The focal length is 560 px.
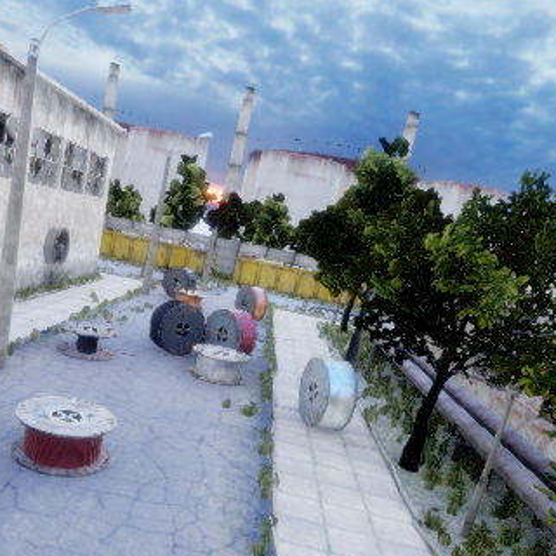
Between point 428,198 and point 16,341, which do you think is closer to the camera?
point 428,198

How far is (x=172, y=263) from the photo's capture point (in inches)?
2041

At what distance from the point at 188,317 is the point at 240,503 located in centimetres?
1127

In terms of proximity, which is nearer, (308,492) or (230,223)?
(308,492)

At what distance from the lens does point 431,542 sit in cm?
1097

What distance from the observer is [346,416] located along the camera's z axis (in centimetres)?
1600

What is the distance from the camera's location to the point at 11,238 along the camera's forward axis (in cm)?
1467

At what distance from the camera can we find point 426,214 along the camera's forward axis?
13959 millimetres

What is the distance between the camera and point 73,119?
2920 cm

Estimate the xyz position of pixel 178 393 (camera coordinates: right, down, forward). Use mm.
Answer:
(-3113, 3609, 16726)

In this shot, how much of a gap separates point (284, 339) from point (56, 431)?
67.0 ft

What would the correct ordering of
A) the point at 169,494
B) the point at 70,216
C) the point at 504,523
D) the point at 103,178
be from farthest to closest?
1. the point at 103,178
2. the point at 70,216
3. the point at 504,523
4. the point at 169,494

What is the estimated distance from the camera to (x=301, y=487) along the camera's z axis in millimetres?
12280

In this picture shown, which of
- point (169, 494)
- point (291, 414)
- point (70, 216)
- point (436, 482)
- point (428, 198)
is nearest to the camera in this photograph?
point (169, 494)

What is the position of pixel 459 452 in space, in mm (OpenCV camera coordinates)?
(5101, 5097, 16645)

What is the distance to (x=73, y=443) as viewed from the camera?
10.1 m

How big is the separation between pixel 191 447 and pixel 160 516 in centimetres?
345

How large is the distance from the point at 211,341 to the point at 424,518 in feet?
40.3

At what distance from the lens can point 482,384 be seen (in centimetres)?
2446

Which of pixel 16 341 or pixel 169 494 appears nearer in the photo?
pixel 169 494

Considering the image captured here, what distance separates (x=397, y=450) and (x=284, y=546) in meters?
7.47

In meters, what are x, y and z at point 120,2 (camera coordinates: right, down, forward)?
(-3.98, -6.76, 14.25)

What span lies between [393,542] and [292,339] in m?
19.5
